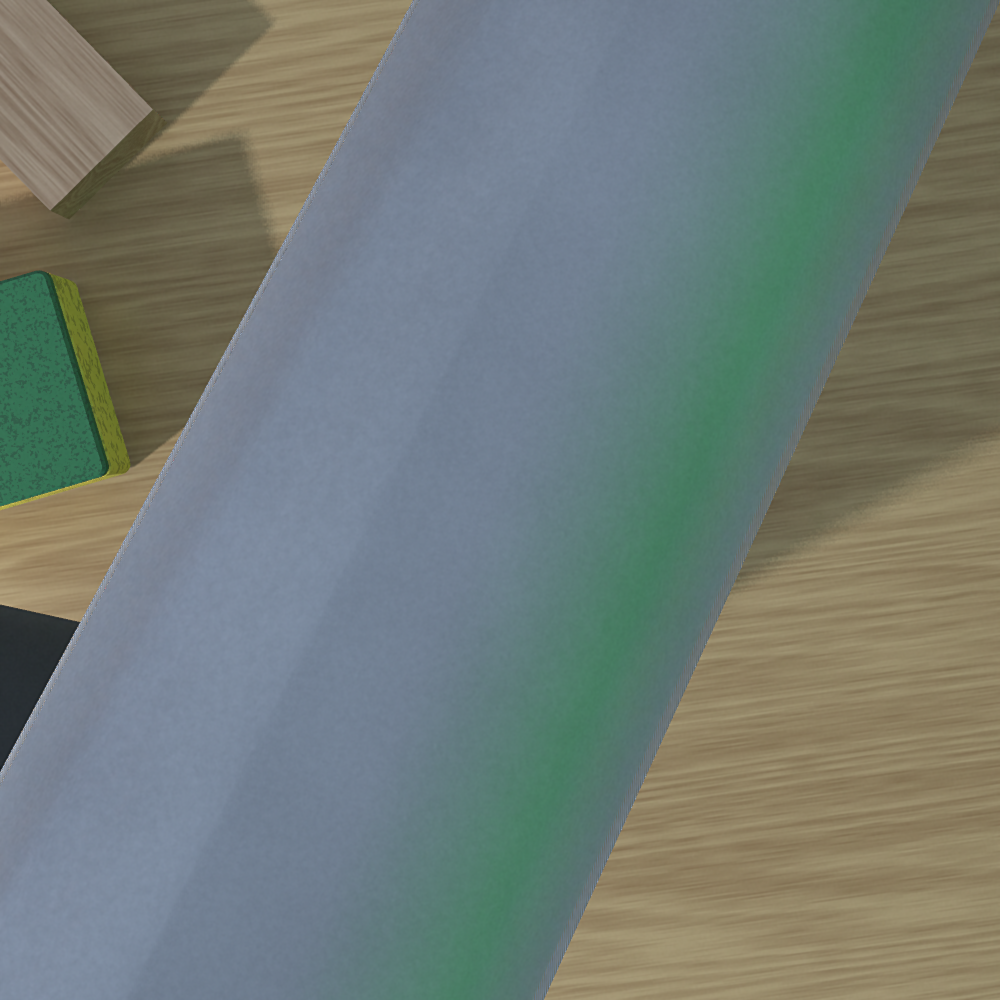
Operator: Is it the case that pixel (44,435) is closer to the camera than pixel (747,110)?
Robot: No.
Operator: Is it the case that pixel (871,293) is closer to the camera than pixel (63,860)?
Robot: No.
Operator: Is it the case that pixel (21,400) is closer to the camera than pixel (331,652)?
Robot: No.
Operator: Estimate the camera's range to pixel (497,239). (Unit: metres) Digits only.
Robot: 0.206
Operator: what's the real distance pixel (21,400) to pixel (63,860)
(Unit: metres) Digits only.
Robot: 0.363
